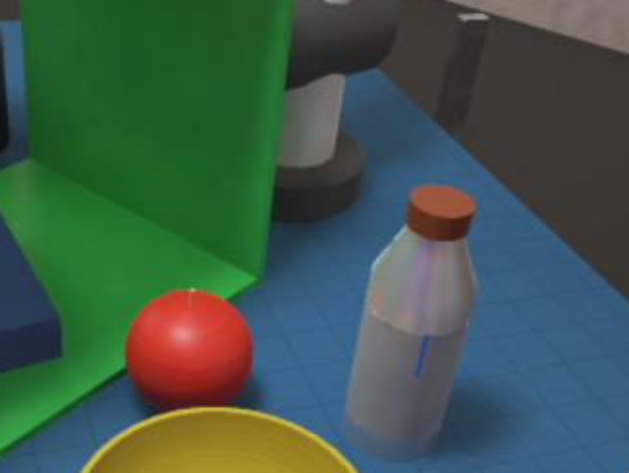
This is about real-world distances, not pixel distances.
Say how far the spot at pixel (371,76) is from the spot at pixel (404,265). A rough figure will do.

52 cm

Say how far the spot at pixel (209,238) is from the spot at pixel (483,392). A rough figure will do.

20 cm

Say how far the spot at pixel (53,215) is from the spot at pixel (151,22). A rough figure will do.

16 cm

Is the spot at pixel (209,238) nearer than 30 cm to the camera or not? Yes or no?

no

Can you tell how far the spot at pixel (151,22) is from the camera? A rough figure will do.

58 cm

